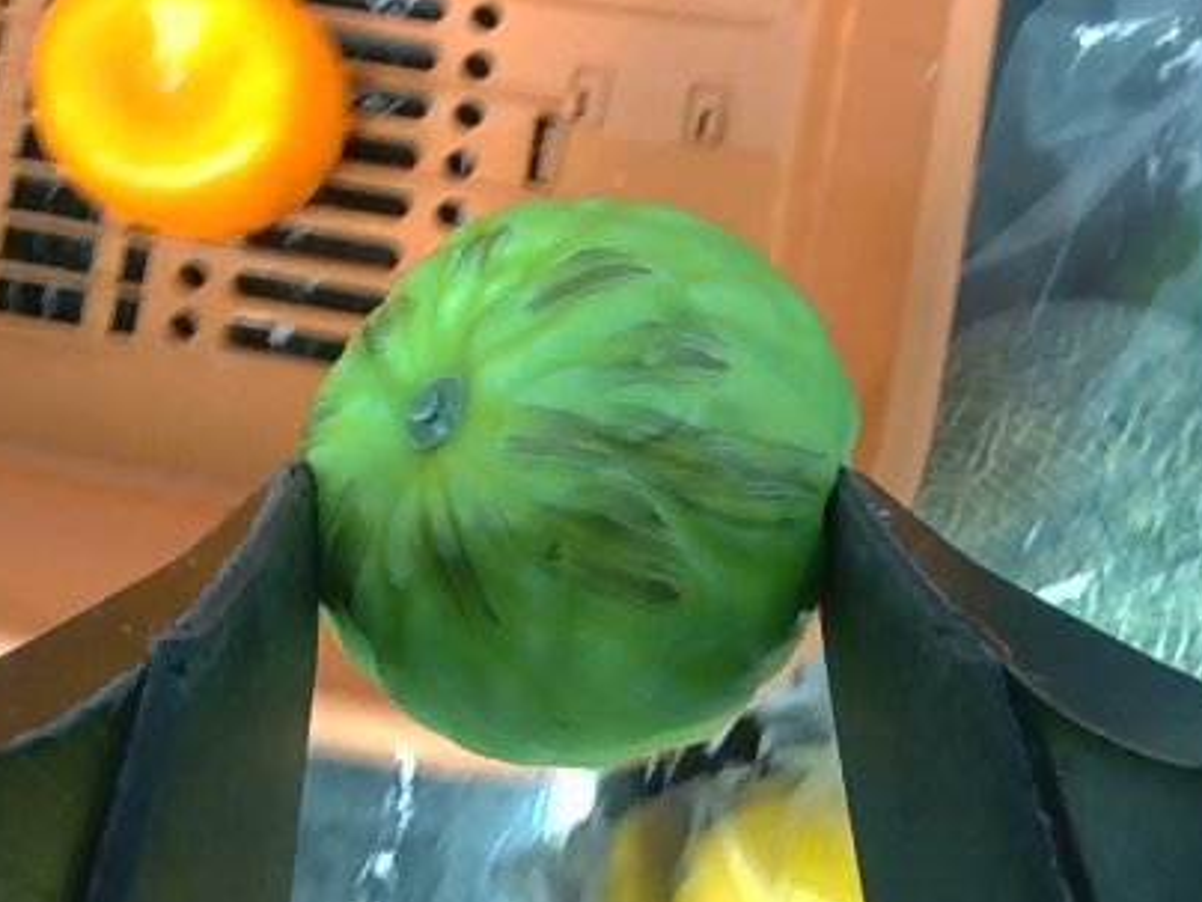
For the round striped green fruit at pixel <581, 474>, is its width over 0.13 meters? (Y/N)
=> N
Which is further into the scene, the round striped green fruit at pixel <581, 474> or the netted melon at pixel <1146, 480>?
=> The netted melon
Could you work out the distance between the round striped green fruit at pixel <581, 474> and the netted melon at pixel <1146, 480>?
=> 17.6 centimeters
